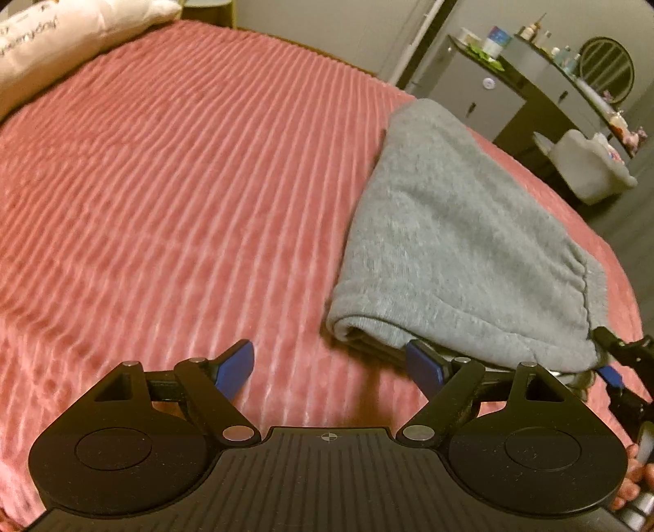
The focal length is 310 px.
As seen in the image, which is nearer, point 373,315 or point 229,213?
point 373,315

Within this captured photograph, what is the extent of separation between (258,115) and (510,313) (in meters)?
0.312

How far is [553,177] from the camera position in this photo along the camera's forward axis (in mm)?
1279

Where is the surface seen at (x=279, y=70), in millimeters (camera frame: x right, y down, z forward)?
(-77, -281, 361)

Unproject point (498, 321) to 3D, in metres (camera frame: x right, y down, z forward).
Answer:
(0.126, 0.038, 0.210)

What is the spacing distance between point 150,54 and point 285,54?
20.8cm

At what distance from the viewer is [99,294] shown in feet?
0.547

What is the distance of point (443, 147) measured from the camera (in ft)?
0.860

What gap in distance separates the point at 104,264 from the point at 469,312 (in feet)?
0.869

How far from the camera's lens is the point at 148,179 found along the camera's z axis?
0.218m

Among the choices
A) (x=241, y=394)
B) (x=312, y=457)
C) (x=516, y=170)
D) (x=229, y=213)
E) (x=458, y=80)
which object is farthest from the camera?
(x=458, y=80)

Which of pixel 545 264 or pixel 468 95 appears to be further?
pixel 468 95

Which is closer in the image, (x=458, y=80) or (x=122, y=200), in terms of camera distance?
(x=122, y=200)

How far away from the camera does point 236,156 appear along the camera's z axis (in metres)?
0.260

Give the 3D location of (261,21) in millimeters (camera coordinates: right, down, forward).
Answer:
(-434, -1499, 1360)

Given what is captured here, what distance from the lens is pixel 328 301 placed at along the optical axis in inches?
8.70

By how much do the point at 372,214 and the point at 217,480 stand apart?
19.8 centimetres

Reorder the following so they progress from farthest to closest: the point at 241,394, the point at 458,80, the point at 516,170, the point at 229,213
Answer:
the point at 458,80 > the point at 516,170 > the point at 229,213 > the point at 241,394

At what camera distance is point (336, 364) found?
201 millimetres

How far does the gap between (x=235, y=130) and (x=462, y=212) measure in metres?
0.228

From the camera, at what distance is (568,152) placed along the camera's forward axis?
1.020 metres

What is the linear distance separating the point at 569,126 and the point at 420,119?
146.0cm

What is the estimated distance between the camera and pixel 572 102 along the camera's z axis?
0.957 m
